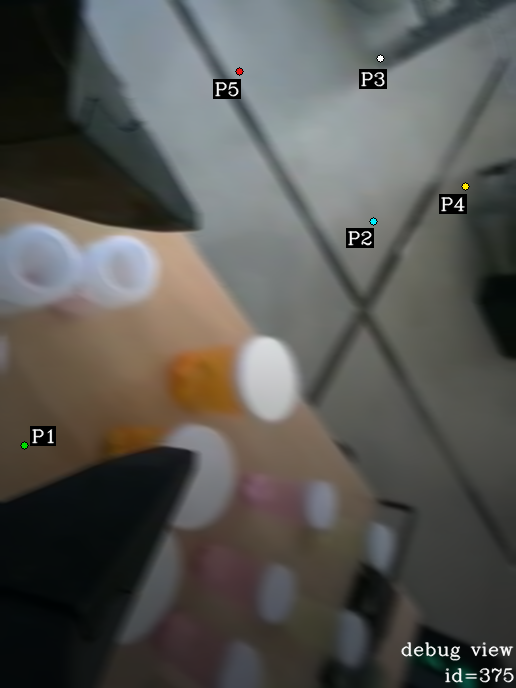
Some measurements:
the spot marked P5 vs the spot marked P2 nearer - the spot marked P5
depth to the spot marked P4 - 10.2 ft
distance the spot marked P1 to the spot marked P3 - 9.5 ft
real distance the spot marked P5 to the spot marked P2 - 3.2 ft
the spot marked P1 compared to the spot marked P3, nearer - the spot marked P1
